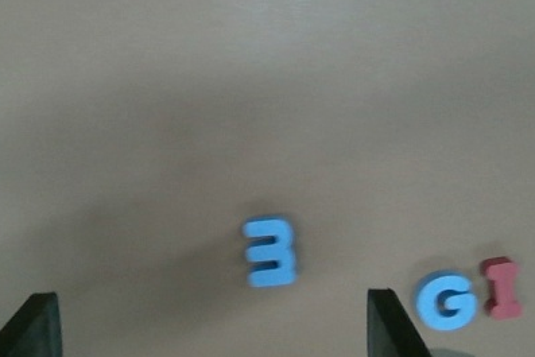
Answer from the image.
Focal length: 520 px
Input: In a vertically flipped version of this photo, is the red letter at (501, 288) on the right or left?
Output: Right
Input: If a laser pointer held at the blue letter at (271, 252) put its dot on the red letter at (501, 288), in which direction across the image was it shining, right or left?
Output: Right
